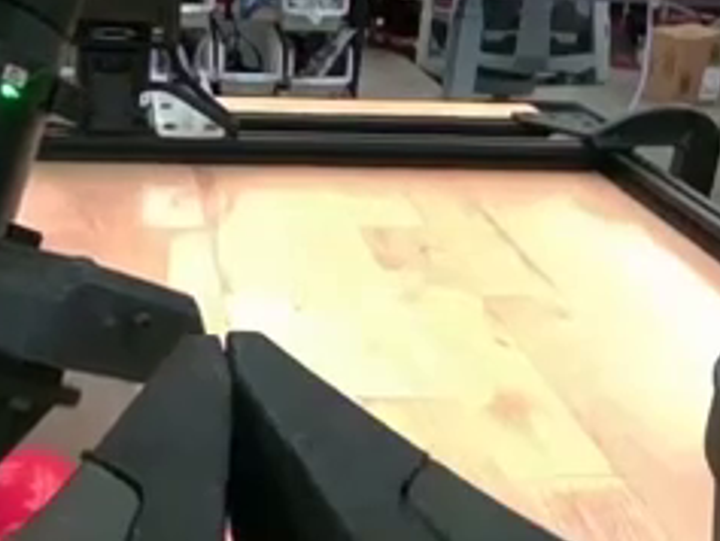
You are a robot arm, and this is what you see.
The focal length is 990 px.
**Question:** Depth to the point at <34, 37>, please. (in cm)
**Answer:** Roughly 23.4 centimeters.

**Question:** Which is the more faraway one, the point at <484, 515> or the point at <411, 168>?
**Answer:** The point at <411, 168>.

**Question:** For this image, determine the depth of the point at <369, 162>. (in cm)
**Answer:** Roughly 72.5 centimeters.

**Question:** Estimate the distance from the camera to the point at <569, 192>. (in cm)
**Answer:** Roughly 71.7 centimeters.

